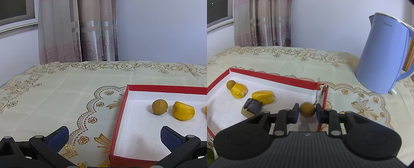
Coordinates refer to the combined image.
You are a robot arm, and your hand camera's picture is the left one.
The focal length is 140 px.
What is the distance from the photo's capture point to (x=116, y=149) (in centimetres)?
17.5

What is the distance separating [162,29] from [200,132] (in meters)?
1.027

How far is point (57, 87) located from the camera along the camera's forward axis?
39.5 centimetres

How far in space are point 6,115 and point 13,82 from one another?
24.8 centimetres

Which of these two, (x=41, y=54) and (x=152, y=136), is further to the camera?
(x=41, y=54)

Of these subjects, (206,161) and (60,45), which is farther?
(60,45)

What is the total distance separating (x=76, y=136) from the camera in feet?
0.726

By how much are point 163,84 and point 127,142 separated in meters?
0.226

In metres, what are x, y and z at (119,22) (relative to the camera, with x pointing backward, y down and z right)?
(-1.206, -0.561, 0.134)

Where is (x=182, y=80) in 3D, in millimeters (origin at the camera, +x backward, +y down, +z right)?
(-382, -15, 234)

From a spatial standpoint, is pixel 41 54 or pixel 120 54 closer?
pixel 41 54

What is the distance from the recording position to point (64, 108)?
29.9 cm

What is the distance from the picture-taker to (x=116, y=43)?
4.165ft

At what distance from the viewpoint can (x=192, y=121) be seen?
21.6 cm

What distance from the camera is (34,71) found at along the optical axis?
543 millimetres

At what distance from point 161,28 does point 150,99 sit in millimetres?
944

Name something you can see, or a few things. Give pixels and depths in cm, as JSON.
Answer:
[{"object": "desk", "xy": [70, 90], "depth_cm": 37.4}]

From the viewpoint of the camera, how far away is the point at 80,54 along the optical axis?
86.2 centimetres
